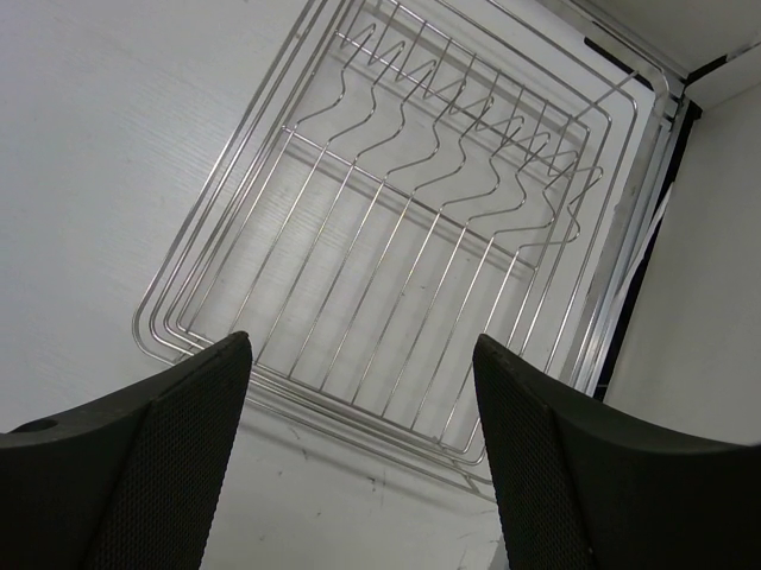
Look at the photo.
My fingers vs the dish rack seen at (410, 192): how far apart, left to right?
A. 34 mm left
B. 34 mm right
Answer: B.
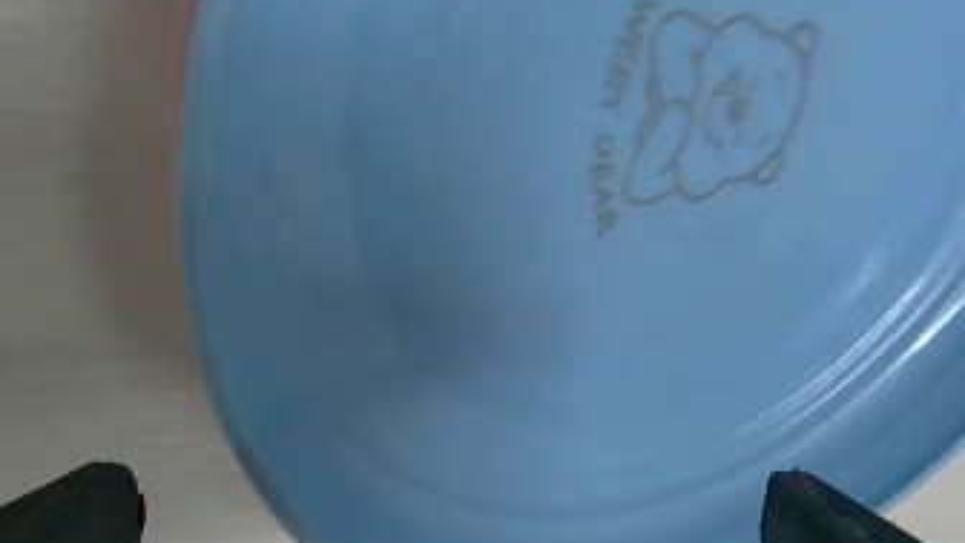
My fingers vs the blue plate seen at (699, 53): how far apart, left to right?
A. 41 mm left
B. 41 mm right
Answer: B.
